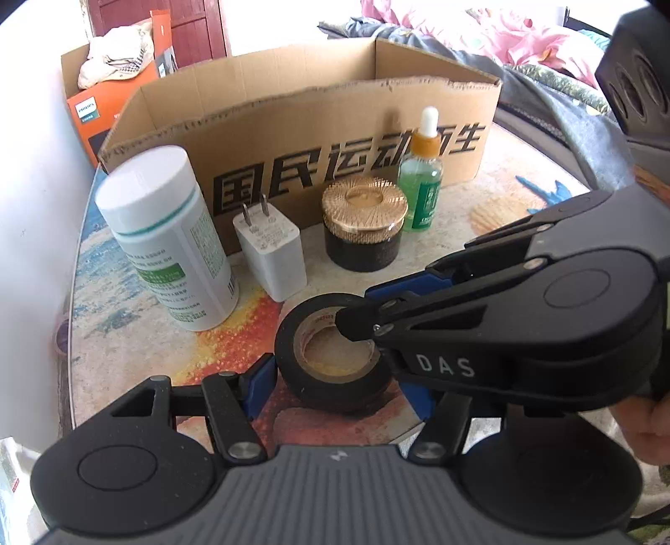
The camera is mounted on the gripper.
- foreground pick, the surface at column 314, row 31 vs the surface at column 222, row 101: the surface at column 222, row 101
- sensor-to-surface at column 385, row 252 distance: 20.4cm
- point-to-point distance the surface at column 122, row 149–the surface at column 222, row 101: 23.2cm
- measured depth of the surface at column 210, row 133: 15.1cm
- viewer distance to the surface at column 455, row 318: 8.0cm
- closest between the surface at column 493, row 103 and the surface at column 122, row 149: the surface at column 122, row 149
- distance the surface at column 314, row 31 to the surface at column 385, row 252: 216.4cm
